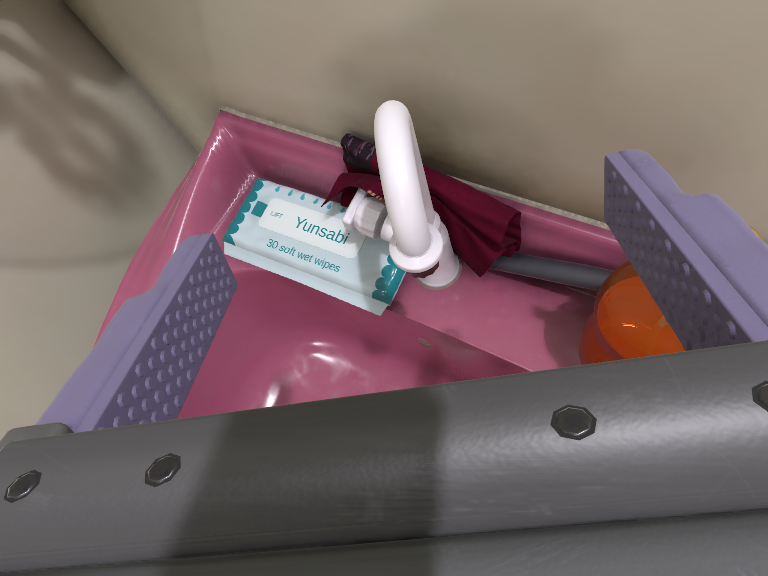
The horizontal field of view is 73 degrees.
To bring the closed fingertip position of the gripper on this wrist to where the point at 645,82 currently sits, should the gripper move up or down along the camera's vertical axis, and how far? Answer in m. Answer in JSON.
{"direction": "up", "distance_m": 0.078}

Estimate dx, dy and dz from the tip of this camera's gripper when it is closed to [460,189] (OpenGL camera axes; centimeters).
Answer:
(4.9, 5.3, -22.4)

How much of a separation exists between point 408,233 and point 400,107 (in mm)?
58

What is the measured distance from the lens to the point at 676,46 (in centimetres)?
22.0

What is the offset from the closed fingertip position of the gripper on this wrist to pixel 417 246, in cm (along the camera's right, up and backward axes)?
(1.0, 0.1, -8.7)

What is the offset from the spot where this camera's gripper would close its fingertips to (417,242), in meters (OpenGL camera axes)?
(0.010, 0.002, -0.085)

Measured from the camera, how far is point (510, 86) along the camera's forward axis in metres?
0.286

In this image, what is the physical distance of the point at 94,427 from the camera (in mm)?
97

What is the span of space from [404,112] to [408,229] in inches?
2.13

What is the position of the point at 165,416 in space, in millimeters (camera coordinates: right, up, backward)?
(-49, -29, -118)

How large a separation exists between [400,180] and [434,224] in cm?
13.8

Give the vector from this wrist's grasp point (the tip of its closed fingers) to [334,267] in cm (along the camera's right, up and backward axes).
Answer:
(-4.7, -0.1, -28.7)

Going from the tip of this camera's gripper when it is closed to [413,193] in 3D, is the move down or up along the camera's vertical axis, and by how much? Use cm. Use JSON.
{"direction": "up", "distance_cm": 2.2}

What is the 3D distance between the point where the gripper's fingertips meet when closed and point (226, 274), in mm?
55

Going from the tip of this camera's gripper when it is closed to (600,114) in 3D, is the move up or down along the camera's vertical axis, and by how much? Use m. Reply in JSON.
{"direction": "up", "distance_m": 0.073}

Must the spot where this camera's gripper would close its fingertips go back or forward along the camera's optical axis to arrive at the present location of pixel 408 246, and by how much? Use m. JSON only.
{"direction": "forward", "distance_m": 0.087}

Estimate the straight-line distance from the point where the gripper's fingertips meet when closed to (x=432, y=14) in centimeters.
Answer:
16.7

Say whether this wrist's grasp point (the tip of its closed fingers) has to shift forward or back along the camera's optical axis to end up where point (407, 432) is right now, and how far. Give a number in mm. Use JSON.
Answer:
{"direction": "back", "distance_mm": 90}

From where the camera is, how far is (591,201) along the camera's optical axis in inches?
13.71

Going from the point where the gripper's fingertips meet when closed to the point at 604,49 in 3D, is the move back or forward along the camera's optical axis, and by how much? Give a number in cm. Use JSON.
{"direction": "forward", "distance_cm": 8.6}
